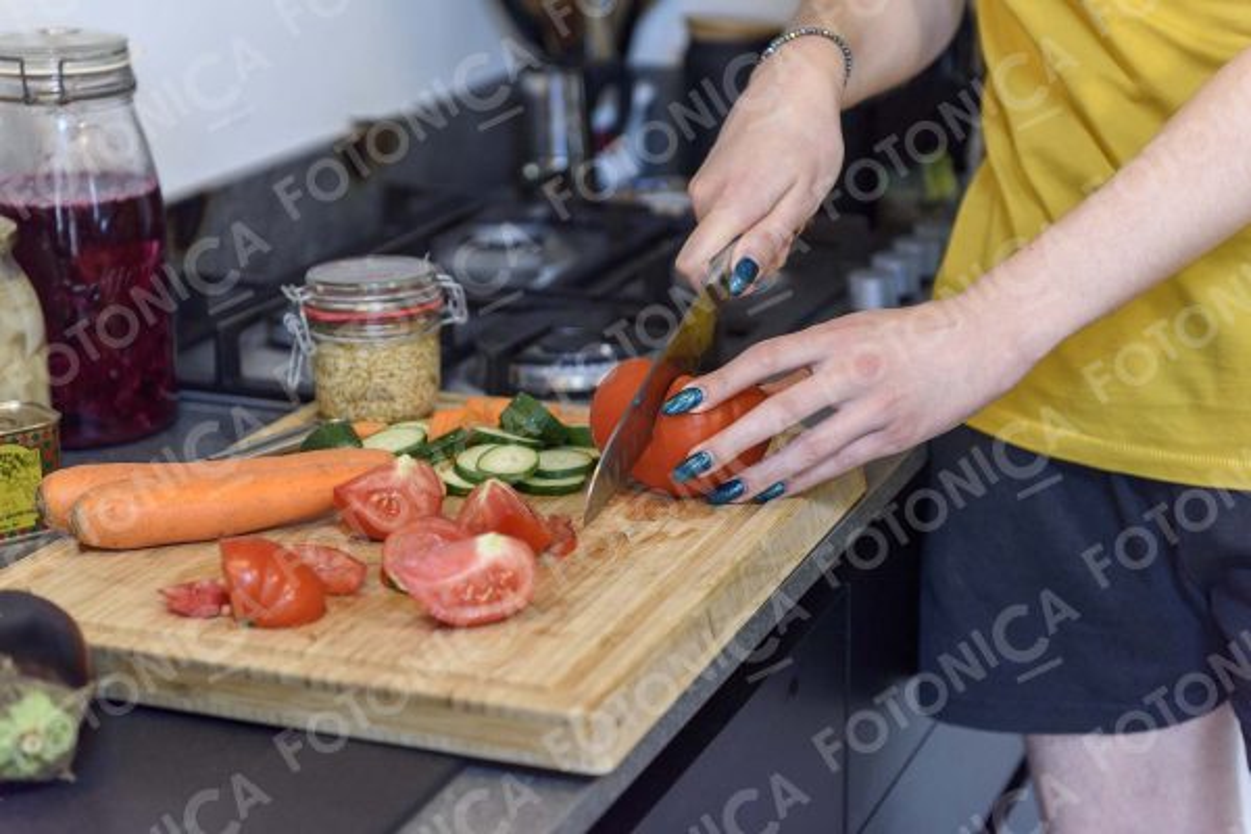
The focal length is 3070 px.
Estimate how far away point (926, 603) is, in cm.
184.4
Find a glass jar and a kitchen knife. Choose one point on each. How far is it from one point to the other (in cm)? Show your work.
Glass jar: pixel (374, 334), depth ≈ 175.2 cm
Kitchen knife: pixel (659, 386), depth ≈ 160.4 cm
Difference across the image ≈ 16.4 cm
Depth difference = 175.2 - 160.4 = 14.8 cm
Distance = sqrt(difference across the image^2 + depth difference^2) = sqrt(16.4^2 + 14.8^2) = 22.1 cm
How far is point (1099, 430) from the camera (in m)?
1.693
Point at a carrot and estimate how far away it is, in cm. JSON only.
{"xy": [109, 474], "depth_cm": 159.5}
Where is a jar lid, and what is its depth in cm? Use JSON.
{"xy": [372, 288], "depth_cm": 173.9}
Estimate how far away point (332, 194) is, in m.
2.217
